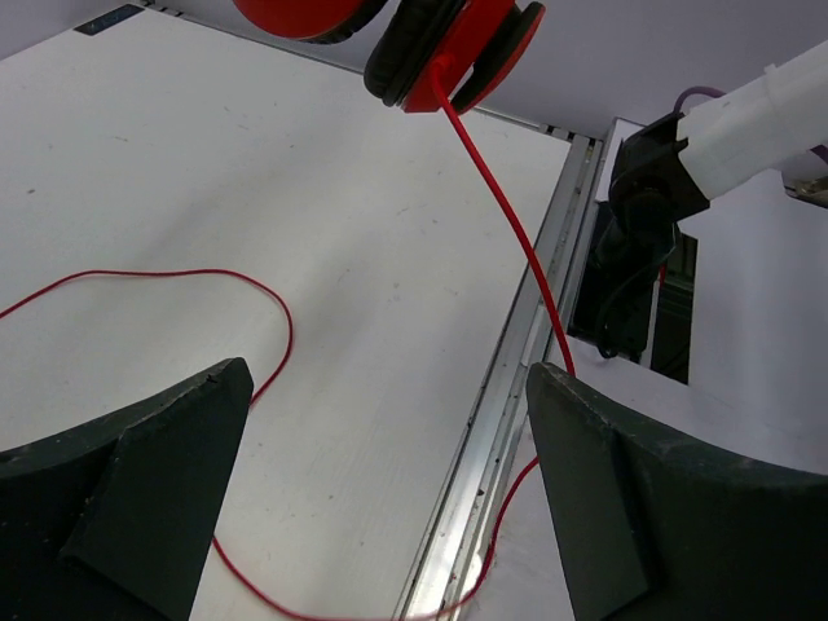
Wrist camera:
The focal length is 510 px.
If a robot mixed up left and right and fetched what it thought was the left one of the red ear cup at pixel (305, 20) and the headphones at pixel (484, 35) in this image, which would it bring, the red ear cup at pixel (305, 20) or the headphones at pixel (484, 35)? Answer: the headphones
If you extend the line from the headphones at pixel (484, 35) through the red ear cup at pixel (305, 20) beyond the red ear cup at pixel (305, 20), does it keep heading right or left horizontally? Answer: left
